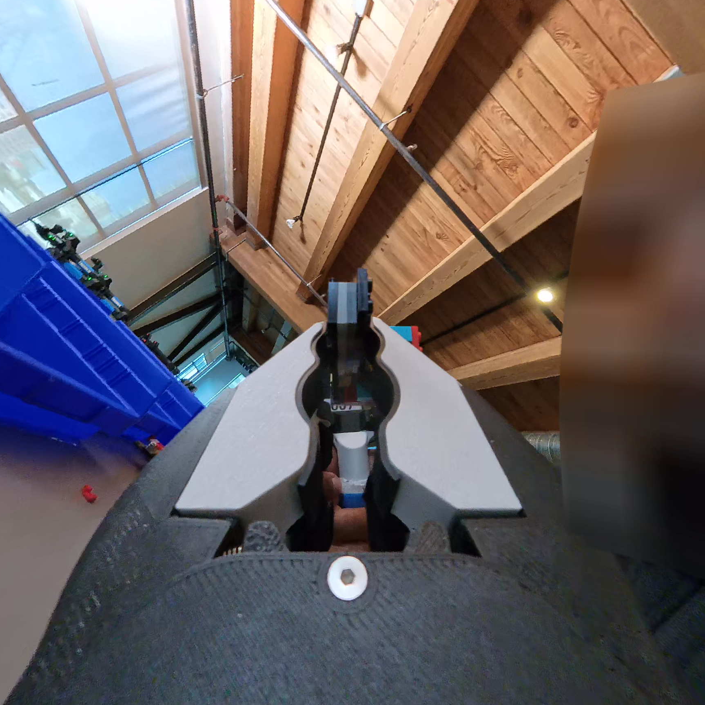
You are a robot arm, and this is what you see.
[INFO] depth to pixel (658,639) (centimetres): 20
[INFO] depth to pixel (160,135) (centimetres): 337
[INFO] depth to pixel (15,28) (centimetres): 204
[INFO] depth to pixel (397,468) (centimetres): 7
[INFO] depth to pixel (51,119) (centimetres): 255
